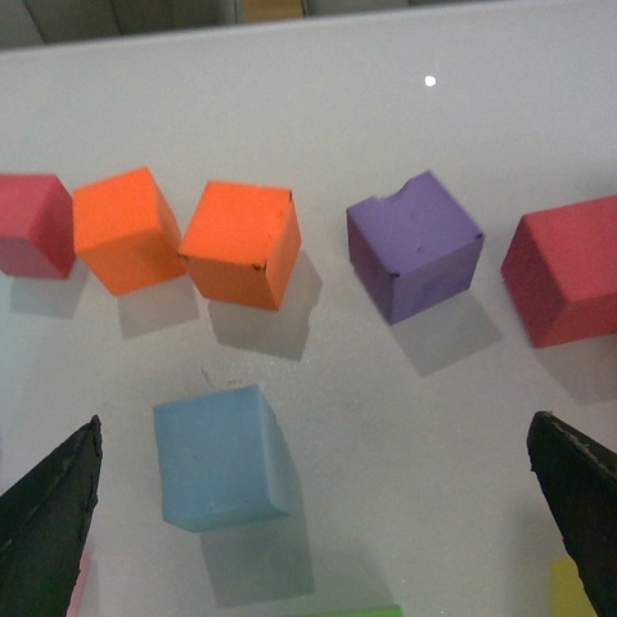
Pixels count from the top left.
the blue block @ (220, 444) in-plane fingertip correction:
left: 2.4 centimetres, then down: 12.0 centimetres
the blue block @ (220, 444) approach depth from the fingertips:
11.9 centimetres
